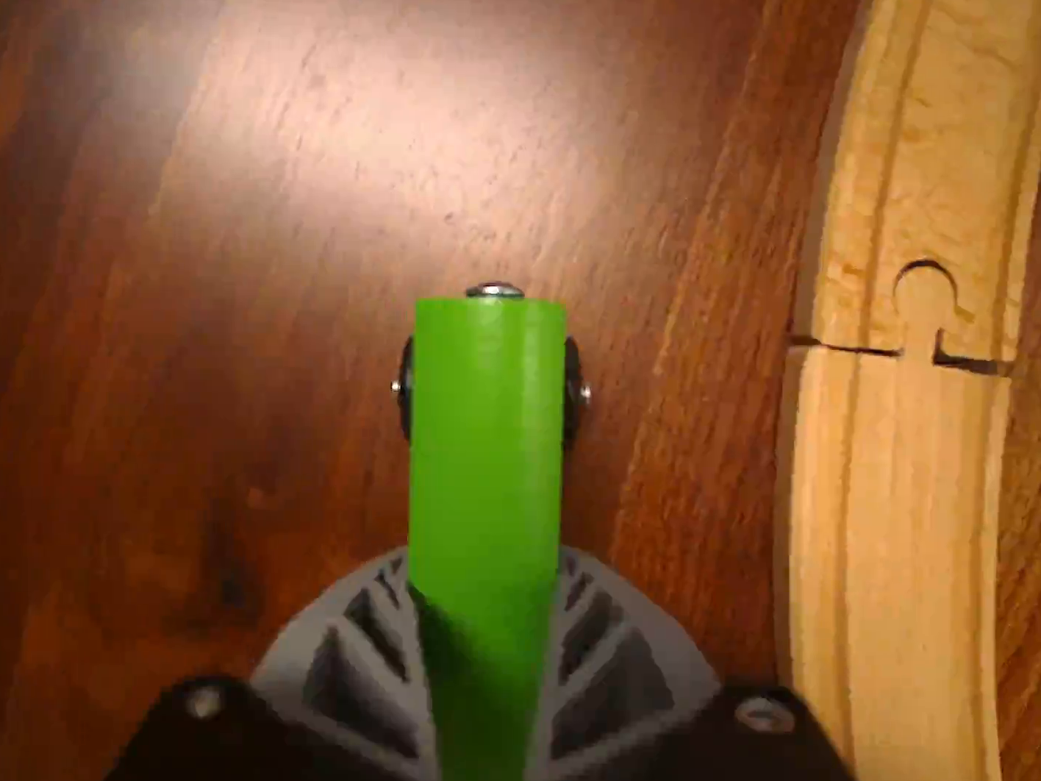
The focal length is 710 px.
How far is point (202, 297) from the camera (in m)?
0.135
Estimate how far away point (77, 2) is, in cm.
13.4
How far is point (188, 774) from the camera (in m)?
0.067
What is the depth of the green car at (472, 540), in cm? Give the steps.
Physical span ≈ 2.3 cm
Opposite edges: (408, 531), (560, 554)
Span in the image = sqrt((560 - 408)^2 + (554 - 531)^2) = 154 px
Depth = focal length * physical span / span in the image = 710 * 2.3 / 154 = 10.6 cm
